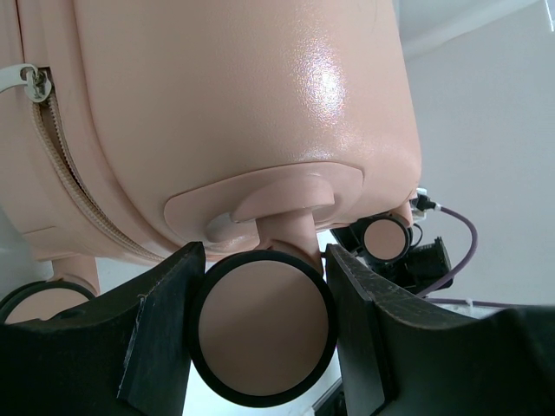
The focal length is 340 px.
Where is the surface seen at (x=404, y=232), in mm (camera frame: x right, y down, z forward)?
(172, 27, 467)

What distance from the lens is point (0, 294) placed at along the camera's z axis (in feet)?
0.713

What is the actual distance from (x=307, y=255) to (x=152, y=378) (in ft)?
0.245

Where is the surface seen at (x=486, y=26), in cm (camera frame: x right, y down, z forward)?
(50.0, -45.3, 81.4)

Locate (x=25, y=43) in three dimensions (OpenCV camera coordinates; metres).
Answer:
(-0.122, -0.081, 0.161)

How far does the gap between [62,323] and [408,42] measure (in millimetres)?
1027

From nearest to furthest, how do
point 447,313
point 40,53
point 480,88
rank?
point 447,313 < point 40,53 < point 480,88

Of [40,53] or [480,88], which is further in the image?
[480,88]

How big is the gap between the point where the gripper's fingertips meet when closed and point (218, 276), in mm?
38

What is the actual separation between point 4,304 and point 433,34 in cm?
100.9

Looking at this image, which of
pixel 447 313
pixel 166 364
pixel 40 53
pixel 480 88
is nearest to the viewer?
pixel 447 313

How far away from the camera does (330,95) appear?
0.143m

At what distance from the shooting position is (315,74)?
0.455 feet

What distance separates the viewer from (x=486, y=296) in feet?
2.550

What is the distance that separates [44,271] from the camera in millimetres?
246

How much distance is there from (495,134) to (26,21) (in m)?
0.900

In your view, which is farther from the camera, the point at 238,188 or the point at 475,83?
the point at 475,83

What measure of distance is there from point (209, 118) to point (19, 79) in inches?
4.16

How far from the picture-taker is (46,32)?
15.0 cm

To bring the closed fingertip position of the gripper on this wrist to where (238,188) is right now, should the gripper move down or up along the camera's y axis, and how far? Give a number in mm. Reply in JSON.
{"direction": "up", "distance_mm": 26}

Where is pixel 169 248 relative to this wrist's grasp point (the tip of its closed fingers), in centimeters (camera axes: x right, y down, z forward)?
(-5.2, 0.2, 2.9)

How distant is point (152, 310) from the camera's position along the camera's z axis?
8.4cm

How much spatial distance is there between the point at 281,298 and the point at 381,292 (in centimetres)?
3.9

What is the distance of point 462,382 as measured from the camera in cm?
4.6

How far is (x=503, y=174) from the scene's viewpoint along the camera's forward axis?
0.779 meters

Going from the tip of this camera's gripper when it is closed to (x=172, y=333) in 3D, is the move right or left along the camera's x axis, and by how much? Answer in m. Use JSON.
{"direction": "left", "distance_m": 0.026}

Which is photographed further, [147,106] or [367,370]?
[147,106]
